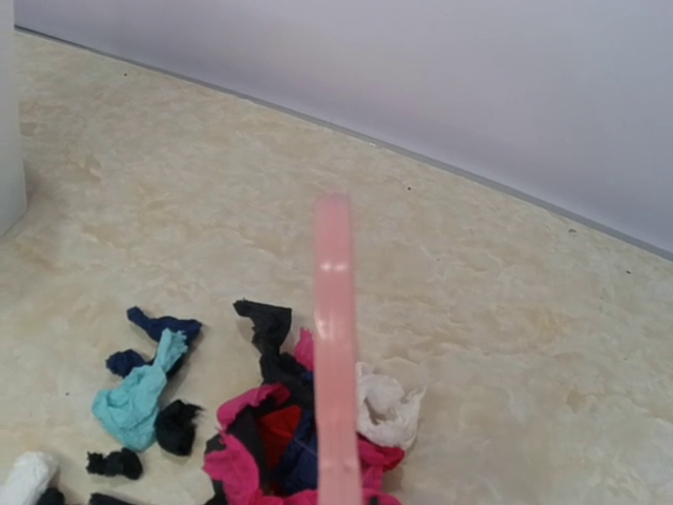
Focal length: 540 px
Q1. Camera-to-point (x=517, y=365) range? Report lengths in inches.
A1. around 15.6 inches

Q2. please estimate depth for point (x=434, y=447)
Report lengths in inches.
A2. around 13.2 inches

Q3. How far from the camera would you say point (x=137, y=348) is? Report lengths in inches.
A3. around 14.1 inches

